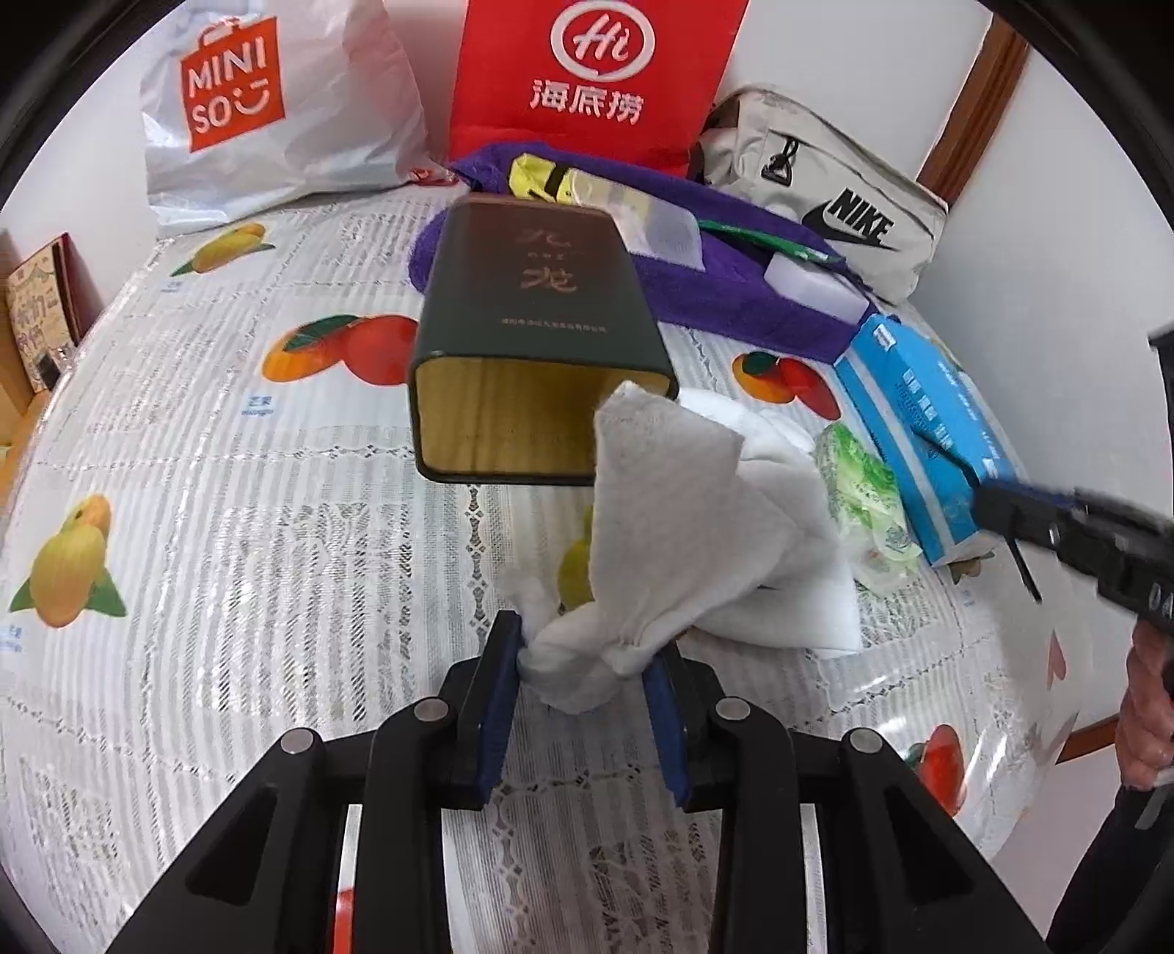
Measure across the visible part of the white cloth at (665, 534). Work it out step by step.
True size ≈ 5.6 cm
Edge pixels: (633, 384), (686, 628)
Size in the image = √((686 - 633)² + (628 - 384)²) = 250 px
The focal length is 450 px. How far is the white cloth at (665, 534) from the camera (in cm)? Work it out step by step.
Depth = focal length × true size / size in the image = 450 × 5.6 / 250 = 10.1 cm
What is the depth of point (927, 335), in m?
0.422
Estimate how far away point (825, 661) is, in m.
0.155
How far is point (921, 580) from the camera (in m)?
0.192
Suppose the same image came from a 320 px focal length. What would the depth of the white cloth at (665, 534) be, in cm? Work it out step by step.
Depth = focal length × true size / size in the image = 320 × 5.6 / 250 = 7.2 cm
